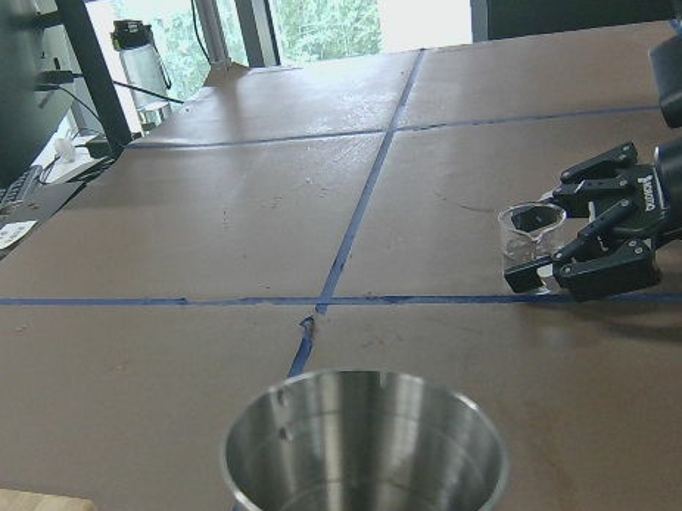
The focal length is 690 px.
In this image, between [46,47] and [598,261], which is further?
[46,47]

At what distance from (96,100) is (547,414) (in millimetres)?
896

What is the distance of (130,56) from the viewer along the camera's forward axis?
129.0 centimetres

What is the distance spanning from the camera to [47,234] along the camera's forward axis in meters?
0.80

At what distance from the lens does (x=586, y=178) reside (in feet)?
1.77

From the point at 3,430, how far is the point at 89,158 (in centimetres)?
82.5

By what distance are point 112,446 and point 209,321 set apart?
149 mm

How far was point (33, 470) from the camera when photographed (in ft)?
1.48

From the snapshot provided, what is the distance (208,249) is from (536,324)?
344mm

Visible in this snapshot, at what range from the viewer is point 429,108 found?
964mm

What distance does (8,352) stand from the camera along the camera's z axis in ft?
1.92

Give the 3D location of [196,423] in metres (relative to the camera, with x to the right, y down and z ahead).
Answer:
(-0.101, 0.118, 0.470)

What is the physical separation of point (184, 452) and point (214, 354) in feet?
0.35

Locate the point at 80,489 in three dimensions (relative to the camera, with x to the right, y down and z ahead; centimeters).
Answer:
(-16.9, 15.2, 43.0)

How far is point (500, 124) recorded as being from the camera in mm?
872

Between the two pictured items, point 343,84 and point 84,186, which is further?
point 343,84

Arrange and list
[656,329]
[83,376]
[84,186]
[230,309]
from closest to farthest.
[656,329] → [83,376] → [230,309] → [84,186]

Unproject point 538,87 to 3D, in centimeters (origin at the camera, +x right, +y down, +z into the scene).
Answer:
(27.0, -22.9, 97.0)

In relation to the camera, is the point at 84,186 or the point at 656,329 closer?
the point at 656,329

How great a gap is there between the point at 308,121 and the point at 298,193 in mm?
252

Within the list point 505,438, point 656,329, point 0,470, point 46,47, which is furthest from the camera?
point 46,47

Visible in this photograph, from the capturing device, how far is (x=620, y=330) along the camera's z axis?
49.0 cm

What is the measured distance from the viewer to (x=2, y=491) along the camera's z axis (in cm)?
41.4
